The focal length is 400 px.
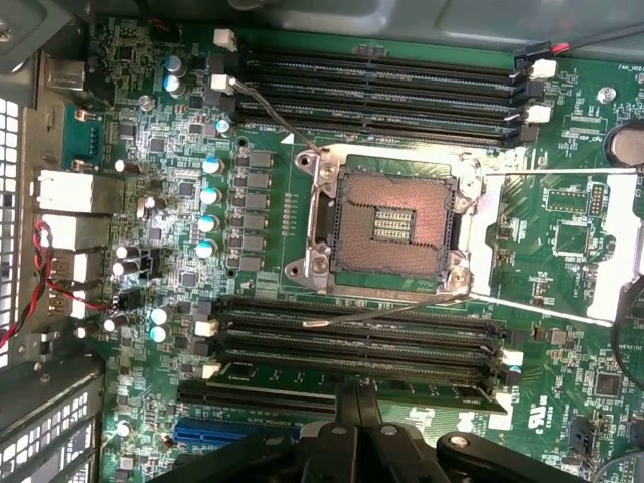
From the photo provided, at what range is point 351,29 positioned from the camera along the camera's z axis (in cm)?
19.3

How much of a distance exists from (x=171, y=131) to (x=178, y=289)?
81 mm

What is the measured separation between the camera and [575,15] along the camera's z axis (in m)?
0.162

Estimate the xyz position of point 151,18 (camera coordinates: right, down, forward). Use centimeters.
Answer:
(-8.3, -11.1, 19.1)

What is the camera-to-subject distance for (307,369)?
0.203 meters

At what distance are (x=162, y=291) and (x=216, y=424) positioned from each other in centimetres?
7.5

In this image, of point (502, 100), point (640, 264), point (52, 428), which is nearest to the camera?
point (640, 264)

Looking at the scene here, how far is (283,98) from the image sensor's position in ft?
0.640

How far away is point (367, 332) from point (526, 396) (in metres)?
0.092

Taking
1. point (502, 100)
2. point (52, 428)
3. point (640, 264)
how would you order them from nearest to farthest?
point (640, 264) → point (52, 428) → point (502, 100)

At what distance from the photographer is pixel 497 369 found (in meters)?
0.192

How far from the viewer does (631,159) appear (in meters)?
0.194

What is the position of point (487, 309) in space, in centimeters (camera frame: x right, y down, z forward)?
(8.6, 3.3, 20.5)

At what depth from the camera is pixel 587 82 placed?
0.196 m

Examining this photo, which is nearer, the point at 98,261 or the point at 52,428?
the point at 52,428

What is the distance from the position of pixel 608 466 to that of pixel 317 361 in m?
0.163

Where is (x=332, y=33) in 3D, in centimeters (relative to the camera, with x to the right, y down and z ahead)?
(0.6, -10.7, 19.8)

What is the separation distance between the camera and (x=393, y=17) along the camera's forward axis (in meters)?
0.179

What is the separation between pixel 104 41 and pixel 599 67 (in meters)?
0.249

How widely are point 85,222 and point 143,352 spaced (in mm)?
74

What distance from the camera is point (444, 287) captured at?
202 millimetres

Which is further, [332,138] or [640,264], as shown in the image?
[332,138]

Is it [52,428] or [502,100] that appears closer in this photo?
[52,428]
